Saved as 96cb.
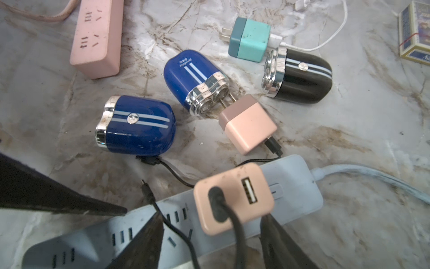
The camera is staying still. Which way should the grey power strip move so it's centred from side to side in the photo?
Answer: left
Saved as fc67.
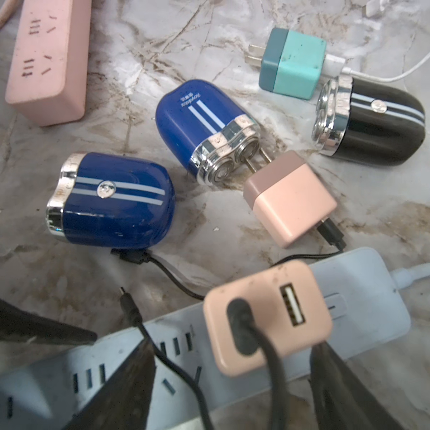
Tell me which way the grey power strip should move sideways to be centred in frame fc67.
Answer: left
